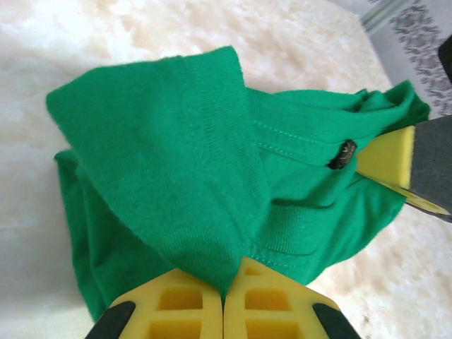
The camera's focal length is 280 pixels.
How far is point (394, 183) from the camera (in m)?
0.15
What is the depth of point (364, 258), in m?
0.33
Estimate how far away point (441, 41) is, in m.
0.60
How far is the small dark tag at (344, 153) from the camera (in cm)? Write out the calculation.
True span ≈ 1.7 cm
Edge pixels: (334, 169), (353, 141)
Span in the image = √((353 - 334)² + (169 - 141)²) = 34 px
Depth = focal length × true span / span in the image = 280 × 1.7 / 34 = 14.0 cm
